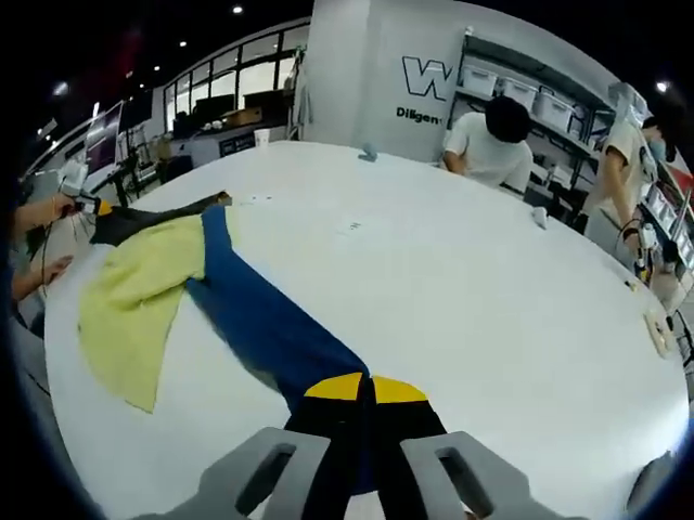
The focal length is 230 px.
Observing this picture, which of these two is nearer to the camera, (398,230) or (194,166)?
(398,230)

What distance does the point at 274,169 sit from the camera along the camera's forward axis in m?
0.583

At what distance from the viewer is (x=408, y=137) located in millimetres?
2136

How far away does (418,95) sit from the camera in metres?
1.807

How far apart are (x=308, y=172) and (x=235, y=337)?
0.508 m

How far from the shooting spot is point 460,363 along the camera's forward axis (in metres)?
0.206

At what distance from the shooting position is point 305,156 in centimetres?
70.9

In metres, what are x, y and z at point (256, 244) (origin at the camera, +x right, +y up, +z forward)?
(-0.153, 0.042, 0.317)

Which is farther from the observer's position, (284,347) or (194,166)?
(194,166)

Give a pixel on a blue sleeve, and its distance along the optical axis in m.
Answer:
[260, 326], 0.188 m

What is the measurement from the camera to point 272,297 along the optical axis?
0.207 meters

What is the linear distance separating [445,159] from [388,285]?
0.969 meters

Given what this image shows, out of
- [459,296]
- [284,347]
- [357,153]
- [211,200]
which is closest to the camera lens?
[284,347]

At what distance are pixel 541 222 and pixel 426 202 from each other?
1.324ft

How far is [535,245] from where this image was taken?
1.406ft

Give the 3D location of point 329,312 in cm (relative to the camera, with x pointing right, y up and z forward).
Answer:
(-3.2, -4.3, 24.1)

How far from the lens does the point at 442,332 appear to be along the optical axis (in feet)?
0.770

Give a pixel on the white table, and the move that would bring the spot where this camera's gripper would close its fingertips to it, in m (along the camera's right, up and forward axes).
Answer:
[457, 281], offset (0.125, 0.043, 0.173)

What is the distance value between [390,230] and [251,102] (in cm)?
400.7
